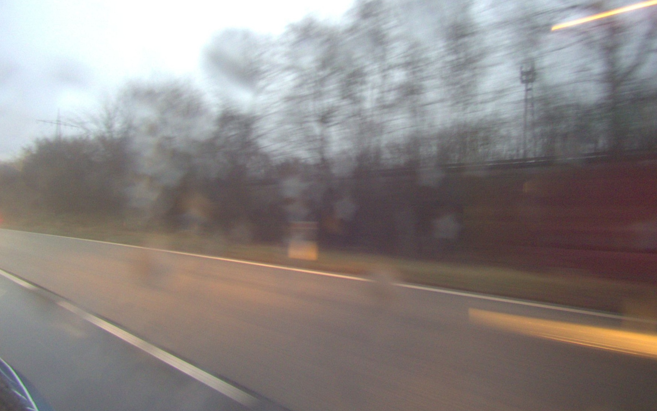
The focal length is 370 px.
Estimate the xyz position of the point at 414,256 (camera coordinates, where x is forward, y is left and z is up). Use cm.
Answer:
(1254, -285, -165)

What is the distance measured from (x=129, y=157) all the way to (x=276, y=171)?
14778mm

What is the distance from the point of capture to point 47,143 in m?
31.9

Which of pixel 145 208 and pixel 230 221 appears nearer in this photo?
pixel 230 221

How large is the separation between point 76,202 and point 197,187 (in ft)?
54.4

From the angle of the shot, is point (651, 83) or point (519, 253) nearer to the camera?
point (651, 83)

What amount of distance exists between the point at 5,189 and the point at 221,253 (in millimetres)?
46088

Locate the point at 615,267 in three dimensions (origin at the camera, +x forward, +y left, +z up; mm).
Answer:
(10618, -7956, -1664)

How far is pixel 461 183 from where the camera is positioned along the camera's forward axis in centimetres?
1160

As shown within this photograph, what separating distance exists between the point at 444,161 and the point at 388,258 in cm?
354

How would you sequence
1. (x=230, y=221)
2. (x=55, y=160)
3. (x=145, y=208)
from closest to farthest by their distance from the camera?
(x=230, y=221) → (x=145, y=208) → (x=55, y=160)

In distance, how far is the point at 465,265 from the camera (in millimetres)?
10628

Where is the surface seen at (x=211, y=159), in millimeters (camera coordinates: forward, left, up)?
(19706, 6174, 2365)

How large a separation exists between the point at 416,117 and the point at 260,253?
7.09m

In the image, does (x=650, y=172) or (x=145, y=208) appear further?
(x=145, y=208)

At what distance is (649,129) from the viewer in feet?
29.1

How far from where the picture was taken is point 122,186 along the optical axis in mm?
26063

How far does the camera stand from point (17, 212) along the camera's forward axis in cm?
3932

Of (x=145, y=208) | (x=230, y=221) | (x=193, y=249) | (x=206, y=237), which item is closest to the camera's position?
(x=193, y=249)

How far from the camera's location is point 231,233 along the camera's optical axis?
18.0 metres

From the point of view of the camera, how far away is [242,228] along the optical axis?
1807cm

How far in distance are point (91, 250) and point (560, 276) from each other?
13.4m

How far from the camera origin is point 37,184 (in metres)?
35.8
